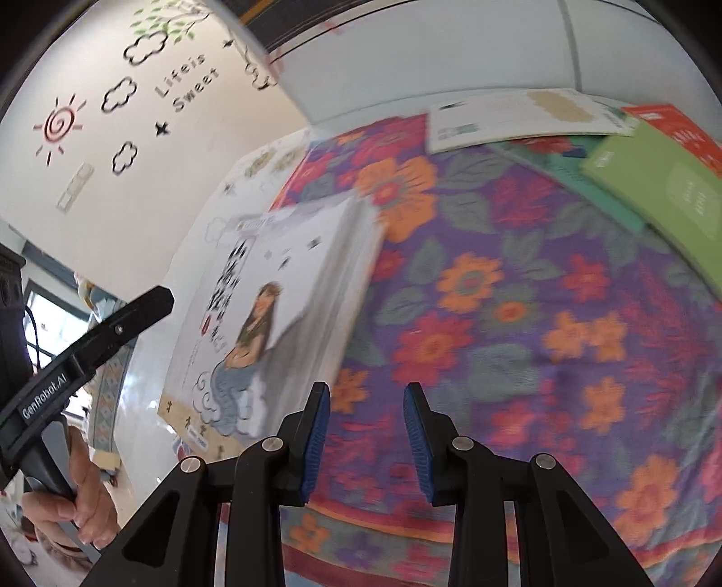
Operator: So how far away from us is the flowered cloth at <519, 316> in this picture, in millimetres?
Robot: ~145 mm.
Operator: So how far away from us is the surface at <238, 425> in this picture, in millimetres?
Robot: ~157 mm.
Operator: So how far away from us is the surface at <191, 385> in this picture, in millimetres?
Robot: ~202 mm.
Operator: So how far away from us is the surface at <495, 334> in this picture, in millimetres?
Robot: ~148 mm.
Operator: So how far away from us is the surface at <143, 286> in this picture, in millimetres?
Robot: ~1052 mm.
